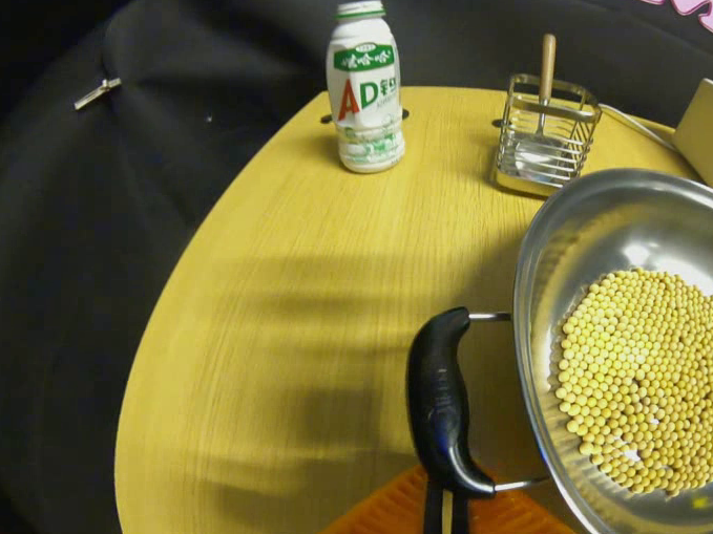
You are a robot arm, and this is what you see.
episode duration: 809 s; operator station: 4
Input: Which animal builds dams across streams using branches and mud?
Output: The beaver
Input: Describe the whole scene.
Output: A light wooden table with a curved edge stands against black fabric. On it are a white bottle with green and red print, a small metal wire basket with a wooden-handled tool in it, and a large metal pan or bowl full of small yellow round beans. Orange gripper fingers reach in from the bottom edge, near the pan's black handle.
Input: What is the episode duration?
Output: The episode duration is 809 s.
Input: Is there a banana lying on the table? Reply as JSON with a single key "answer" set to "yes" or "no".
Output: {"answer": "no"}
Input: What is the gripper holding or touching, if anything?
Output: The black side handle, it appears
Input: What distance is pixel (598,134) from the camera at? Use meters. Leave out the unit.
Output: 0.359
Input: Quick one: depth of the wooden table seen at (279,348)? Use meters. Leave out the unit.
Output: 0.199
